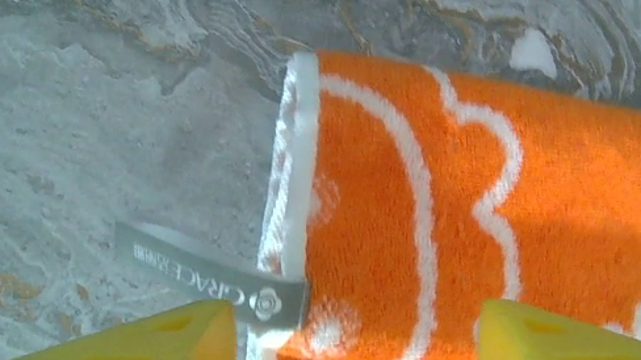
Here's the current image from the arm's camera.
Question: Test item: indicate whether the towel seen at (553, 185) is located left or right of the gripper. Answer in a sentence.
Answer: In this image, the towel seen at (553, 185) sits on the gripper's right.

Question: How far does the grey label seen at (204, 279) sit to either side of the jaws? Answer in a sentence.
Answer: Taken left-right from the claw, the grey label seen at (204, 279) is located 3.9 centimetres to the left.

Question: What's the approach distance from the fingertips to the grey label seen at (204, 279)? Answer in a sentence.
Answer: The forward distance from the fingertips along the gripper's pointing direction to the grey label seen at (204, 279) is 3.5 centimetres.

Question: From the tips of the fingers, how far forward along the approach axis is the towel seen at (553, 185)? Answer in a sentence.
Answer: Depth-wise, along the approach, the towel seen at (553, 185) lies in front of the fingers by 8.0 centimetres.

